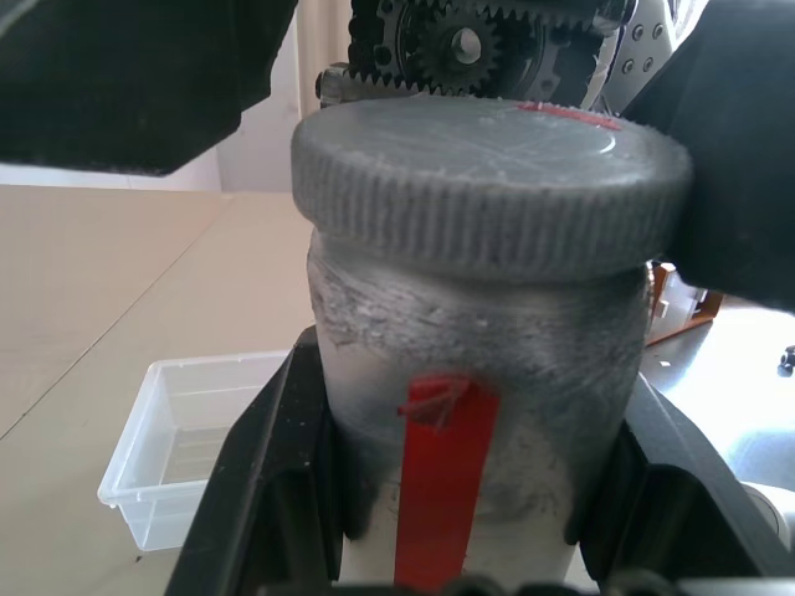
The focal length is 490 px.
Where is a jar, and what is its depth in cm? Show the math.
Position in the image: (478, 397)
Endpoints: (318, 343), (642, 343)
Apparent size = 642 - 318 = 324 px
Actual size ≈ 4.0 cm
Distance = focal length * actual size / apparent size = 490 * 4.0 / 324 = 6.0 cm
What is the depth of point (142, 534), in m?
0.221
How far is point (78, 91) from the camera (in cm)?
7.4
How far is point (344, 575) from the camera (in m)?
0.079
